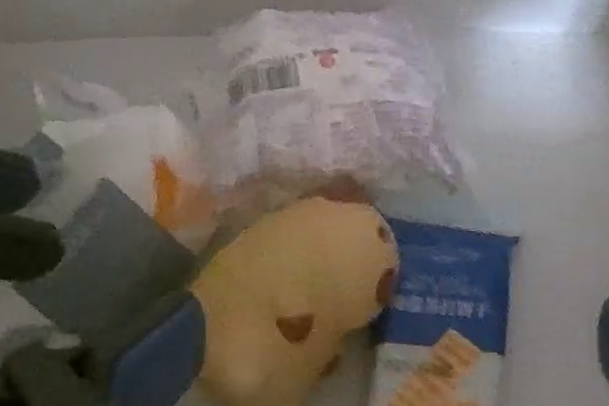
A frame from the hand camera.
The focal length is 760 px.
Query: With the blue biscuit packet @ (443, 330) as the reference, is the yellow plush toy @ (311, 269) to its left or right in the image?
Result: Left.
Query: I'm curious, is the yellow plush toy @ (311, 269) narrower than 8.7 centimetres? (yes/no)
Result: Yes.
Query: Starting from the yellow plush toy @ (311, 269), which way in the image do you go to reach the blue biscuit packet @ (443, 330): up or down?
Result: Down.
